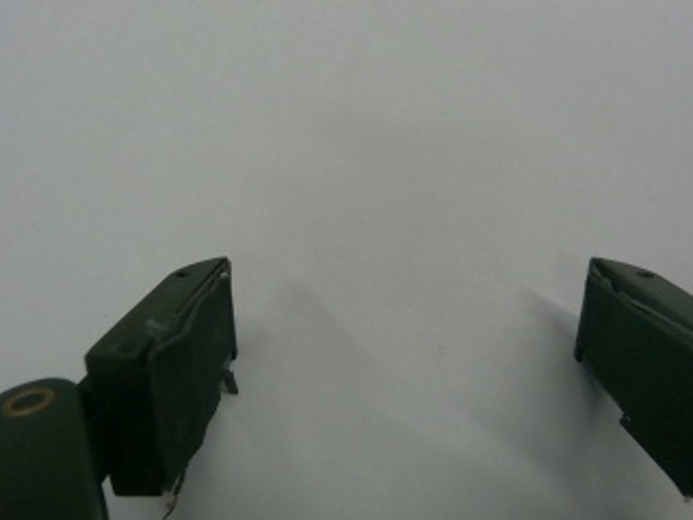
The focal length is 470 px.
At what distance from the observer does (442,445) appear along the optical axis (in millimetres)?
95

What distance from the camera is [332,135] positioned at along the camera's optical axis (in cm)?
13.6

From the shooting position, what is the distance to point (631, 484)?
3.53 inches

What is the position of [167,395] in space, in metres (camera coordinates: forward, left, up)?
(0.066, 0.025, -0.019)

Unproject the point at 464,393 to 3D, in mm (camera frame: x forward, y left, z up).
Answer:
(100, -25, -28)

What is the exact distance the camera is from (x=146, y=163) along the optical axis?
0.14 metres

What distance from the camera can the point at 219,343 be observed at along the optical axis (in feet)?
0.28

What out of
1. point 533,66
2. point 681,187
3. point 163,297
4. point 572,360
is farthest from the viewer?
point 533,66

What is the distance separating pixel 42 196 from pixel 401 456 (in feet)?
0.38

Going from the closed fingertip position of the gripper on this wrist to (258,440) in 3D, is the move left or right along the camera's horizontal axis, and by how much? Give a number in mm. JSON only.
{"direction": "left", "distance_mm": 32}

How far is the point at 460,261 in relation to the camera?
4.51 inches

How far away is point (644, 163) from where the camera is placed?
0.413 feet

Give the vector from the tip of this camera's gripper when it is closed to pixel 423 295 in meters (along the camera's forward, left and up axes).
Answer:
(-0.001, -0.004, -0.002)

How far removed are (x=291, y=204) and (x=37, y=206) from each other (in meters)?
0.07

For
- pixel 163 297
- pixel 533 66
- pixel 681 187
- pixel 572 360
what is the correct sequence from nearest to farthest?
pixel 163 297 < pixel 572 360 < pixel 681 187 < pixel 533 66

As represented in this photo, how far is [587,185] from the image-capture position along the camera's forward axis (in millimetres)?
123

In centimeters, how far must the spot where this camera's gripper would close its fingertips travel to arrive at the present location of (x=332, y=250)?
2.0

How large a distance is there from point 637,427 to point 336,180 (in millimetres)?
89

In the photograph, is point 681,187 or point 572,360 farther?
point 681,187

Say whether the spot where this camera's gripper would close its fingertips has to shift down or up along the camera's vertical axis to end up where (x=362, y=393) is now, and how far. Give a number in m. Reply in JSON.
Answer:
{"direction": "down", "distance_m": 0.022}

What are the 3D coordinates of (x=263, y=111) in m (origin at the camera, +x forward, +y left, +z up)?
(0.142, 0.025, 0.044)

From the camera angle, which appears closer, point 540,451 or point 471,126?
point 540,451

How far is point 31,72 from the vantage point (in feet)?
0.51

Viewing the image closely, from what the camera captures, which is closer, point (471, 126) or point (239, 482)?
point (239, 482)

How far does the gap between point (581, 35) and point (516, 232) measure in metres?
0.09
